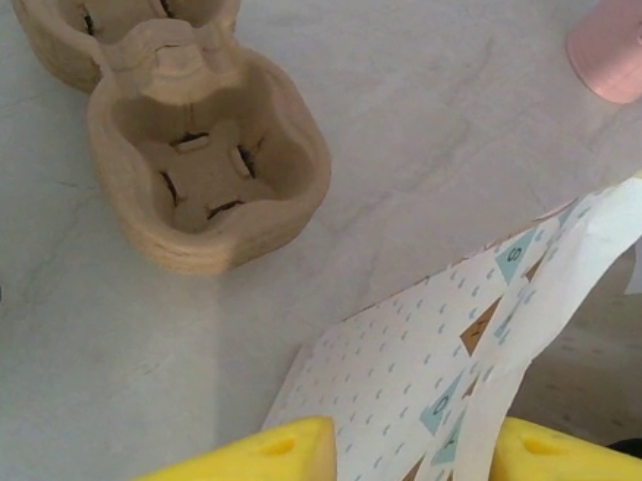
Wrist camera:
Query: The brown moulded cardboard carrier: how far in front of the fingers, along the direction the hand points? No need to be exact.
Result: About 0.24m, forward only.
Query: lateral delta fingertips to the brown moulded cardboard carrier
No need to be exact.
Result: About 0.11m to the left.
